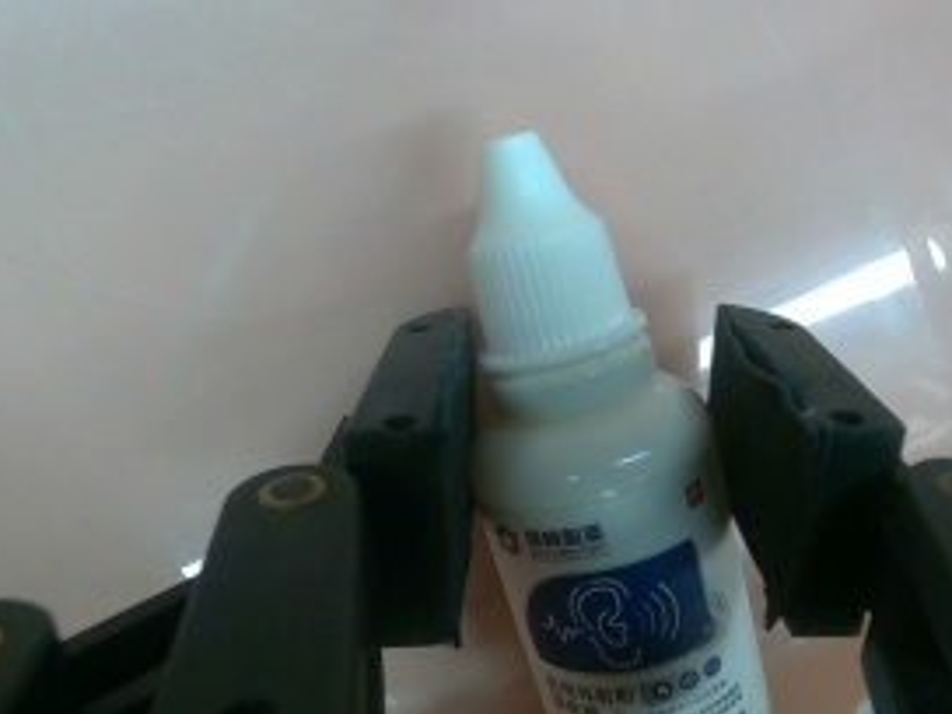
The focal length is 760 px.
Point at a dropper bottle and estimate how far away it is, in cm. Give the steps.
Location: (610, 540)
Opposite edges: (481, 502), (708, 444)
Span in pixels = √((708 - 481)² + (502 - 444)²) = 234 px
Actual span ≈ 2.8 cm
Distance from the camera = focal length × actual span / span in pixels = 760 × 2.8 / 234 = 9.1 cm
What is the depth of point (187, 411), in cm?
10.0
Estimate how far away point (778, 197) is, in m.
0.106
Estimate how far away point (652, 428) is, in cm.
8.8
